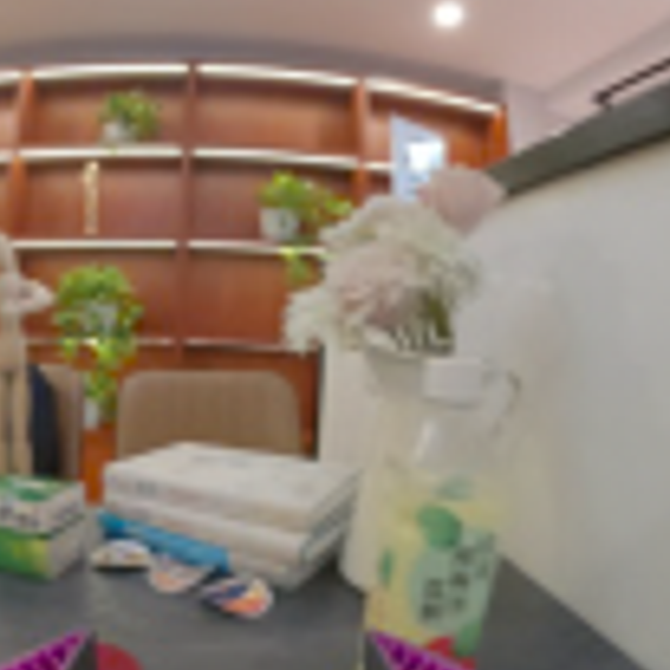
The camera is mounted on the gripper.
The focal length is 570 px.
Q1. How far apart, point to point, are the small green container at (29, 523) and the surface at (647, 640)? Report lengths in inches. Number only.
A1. 20.4

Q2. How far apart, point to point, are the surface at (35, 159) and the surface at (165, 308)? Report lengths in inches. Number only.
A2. 37.7

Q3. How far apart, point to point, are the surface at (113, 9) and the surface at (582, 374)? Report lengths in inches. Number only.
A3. 97.5

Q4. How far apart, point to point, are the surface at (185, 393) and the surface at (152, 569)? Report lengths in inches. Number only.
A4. 28.5

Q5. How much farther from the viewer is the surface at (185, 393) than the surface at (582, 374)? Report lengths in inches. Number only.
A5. 27.2

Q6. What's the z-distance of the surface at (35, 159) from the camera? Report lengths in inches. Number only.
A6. 90.1

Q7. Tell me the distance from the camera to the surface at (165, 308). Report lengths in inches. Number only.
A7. 99.4

